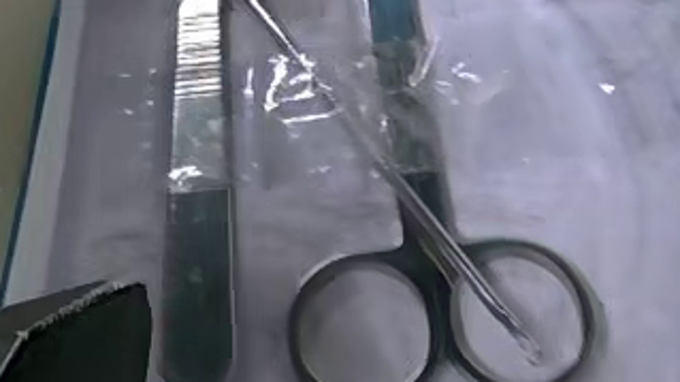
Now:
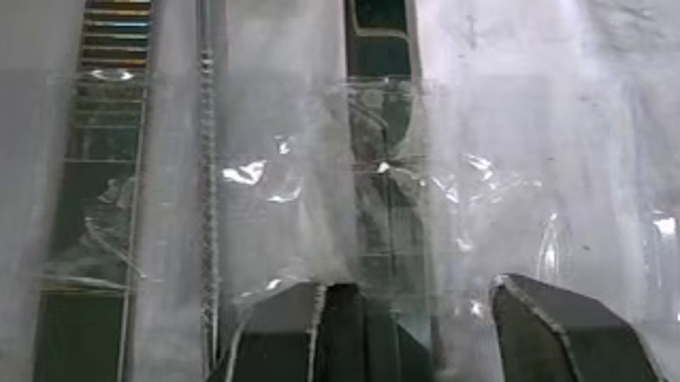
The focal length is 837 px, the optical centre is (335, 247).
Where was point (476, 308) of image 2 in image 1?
[482, 164]
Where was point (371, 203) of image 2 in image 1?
[396, 111]
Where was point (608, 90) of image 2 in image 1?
[556, 24]
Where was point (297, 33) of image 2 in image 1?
[327, 25]
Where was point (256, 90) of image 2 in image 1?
[303, 61]
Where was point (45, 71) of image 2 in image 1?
[155, 70]
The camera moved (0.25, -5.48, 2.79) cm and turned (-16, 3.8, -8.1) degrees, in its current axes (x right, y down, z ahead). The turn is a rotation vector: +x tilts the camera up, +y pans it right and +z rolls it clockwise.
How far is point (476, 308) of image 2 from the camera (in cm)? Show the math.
Same point in image 1: (482, 164)
Lens distortion: small
Corrected for the turn = (482, 164) rotated by (16, -3.8, 8.1) degrees = (461, -63)
Shift in y = -63 - 308 = -371 px
Pixels from centre = -63 - 247 = -310 px
Depth = (focal length * move down - pixels from centre * move ahead) / shift = (837 * (-5.48) - (-310) * 2.79) / (-371) = (-4586.76 - (-864.9)) / (-371) = -3721.86 / (-371) = 10.0 cm
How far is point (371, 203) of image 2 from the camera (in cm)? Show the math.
Same point in image 1: (396, 111)
Lens distortion: small
Corrected for the turn = (396, 111) rotated by (16, -3.8, 8.1) degrees = (381, -138)
Shift in y = -138 - 203 = -341 px
Pixels from centre = -138 - 247 = -385 px
Depth = (focal length * move down - pixels from centre * move ahead) / shift = (837 * (-5.48) - (-385) * 2.79) / (-341) = (-4586.76 - (-1074.15)) / (-341) = -3512.61 / (-341) = 10.3 cm
